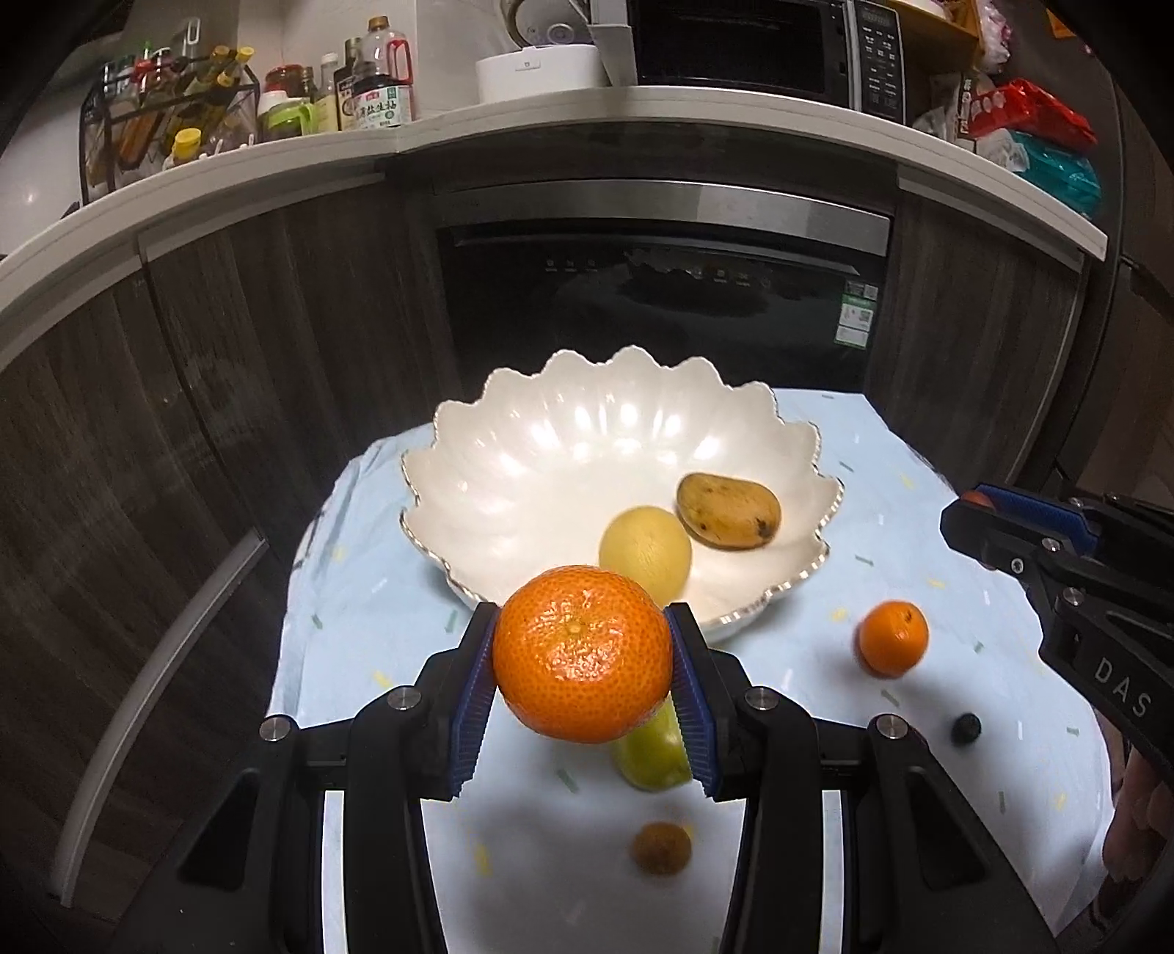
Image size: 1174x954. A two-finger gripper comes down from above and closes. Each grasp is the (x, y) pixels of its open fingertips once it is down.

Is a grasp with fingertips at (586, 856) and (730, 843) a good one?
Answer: Yes

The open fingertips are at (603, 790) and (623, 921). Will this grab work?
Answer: No

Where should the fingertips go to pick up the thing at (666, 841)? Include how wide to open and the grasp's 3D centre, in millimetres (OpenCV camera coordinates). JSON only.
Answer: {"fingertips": [[646, 804], [672, 892]], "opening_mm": 49, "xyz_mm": [35, 160, 159]}

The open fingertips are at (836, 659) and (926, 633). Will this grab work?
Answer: Yes

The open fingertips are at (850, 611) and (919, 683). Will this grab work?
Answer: Yes

